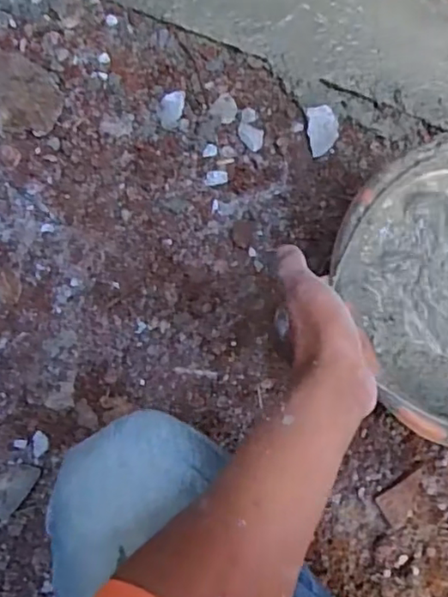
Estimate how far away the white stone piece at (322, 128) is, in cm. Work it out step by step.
Opposite edges: (314, 106), (324, 156)
Real size: about 5.5 cm
Size in the image = sqrt((324 - 314)^2 + (156 - 106)^2) = 51 px
Focal length: about 600 px
Depth = focal length * real size / size in the image = 600 * 5.5 / 51 = 64.7 cm
